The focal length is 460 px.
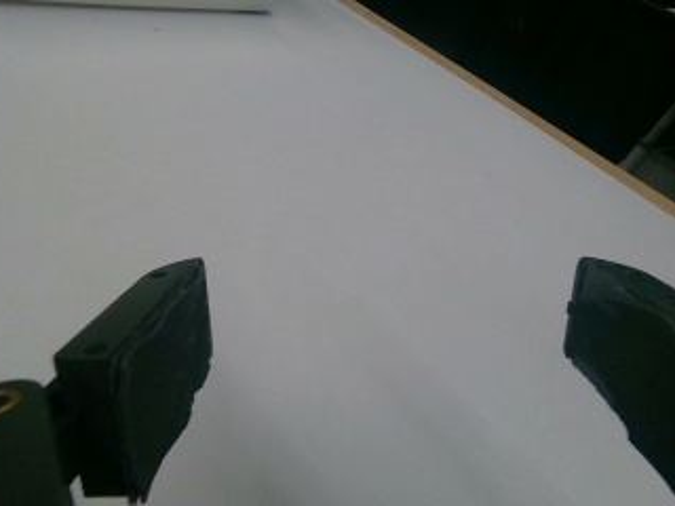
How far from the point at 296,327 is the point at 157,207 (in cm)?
8.5

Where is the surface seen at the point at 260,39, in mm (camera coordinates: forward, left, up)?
(377, 63, 176)

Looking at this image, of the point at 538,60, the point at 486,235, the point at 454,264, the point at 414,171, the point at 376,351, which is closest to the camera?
the point at 376,351

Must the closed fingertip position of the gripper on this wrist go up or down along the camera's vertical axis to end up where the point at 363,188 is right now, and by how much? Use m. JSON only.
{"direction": "up", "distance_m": 0.043}

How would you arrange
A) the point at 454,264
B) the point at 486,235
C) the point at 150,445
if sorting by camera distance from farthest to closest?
the point at 486,235 > the point at 454,264 > the point at 150,445

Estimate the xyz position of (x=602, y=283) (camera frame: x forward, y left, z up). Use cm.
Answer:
(8.8, -5.2, -0.6)

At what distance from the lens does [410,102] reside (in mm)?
372

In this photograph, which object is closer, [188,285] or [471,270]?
[188,285]

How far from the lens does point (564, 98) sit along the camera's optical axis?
1.533m

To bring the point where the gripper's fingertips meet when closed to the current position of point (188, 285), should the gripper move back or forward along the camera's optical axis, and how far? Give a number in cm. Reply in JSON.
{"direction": "back", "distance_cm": 2.5}

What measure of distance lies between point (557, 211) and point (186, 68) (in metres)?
0.268

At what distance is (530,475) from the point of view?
0.160 m

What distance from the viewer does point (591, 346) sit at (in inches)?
3.58

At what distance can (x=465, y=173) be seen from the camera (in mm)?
311

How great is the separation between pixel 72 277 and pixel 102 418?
0.124 m

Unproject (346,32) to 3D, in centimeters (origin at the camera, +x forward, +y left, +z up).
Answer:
(45.4, -1.0, 21.9)

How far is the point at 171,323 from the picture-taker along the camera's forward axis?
0.078m

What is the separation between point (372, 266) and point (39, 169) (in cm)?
15.4

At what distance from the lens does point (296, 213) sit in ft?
0.752

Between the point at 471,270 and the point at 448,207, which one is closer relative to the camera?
the point at 471,270

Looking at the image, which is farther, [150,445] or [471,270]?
[471,270]

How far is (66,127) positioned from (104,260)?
93 mm

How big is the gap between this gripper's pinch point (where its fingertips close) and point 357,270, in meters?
0.099

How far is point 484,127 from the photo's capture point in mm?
381

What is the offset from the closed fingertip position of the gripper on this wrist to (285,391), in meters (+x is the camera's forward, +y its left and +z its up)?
(0.046, 0.029, -0.041)

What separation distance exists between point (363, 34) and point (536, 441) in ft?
1.376

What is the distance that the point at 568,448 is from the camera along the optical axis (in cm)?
17.3
